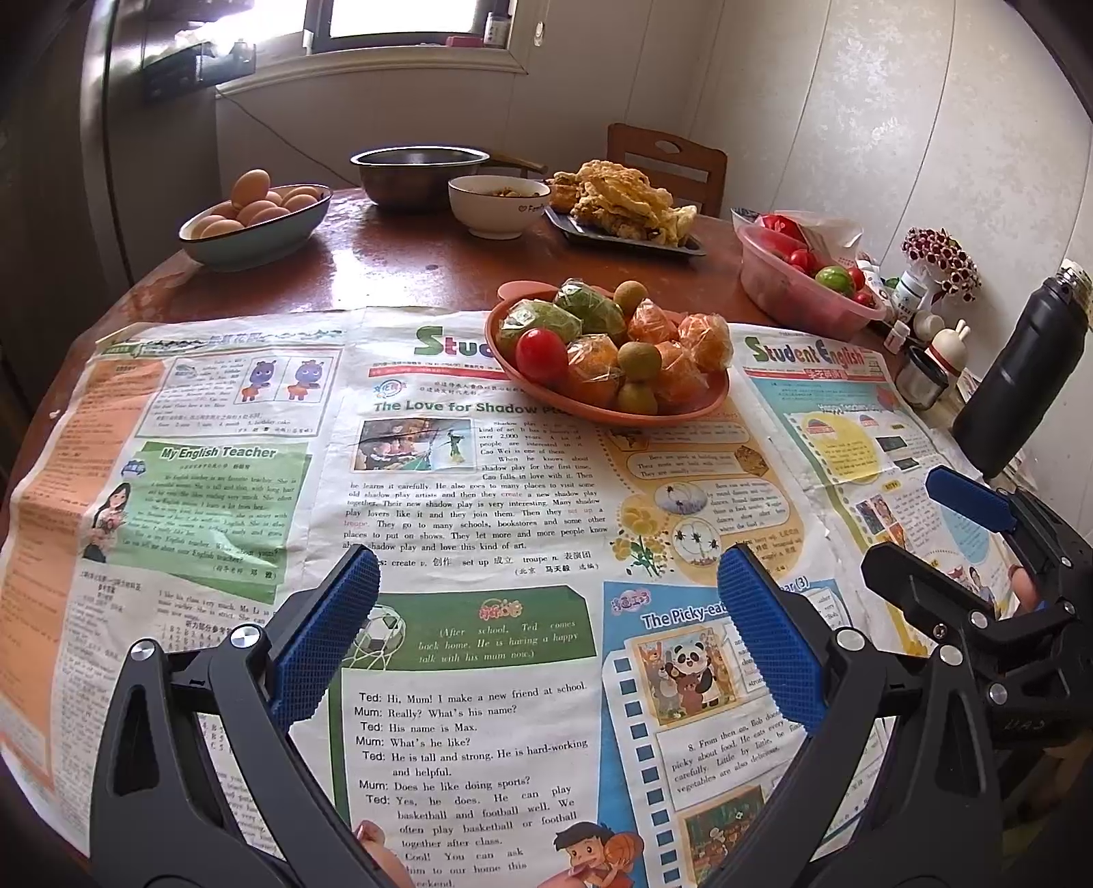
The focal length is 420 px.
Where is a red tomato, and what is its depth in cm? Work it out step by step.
Position in the image: (540, 350)
Endpoints: (541, 328), (541, 384)
Span in pixels = 384 - 328 = 56 px
Physical span ≈ 2.9 cm
Distance from the camera = focal length × physical span / span in pixels = 420 × 2.9 / 56 = 21.8 cm
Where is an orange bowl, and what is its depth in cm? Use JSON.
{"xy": [715, 393], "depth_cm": 24.4}
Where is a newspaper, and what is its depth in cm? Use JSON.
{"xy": [548, 704], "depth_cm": 13.3}
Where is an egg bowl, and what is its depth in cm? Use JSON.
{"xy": [267, 242], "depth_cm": 30.9}
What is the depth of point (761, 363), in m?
0.331
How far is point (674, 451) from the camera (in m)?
0.236
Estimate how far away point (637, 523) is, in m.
0.198
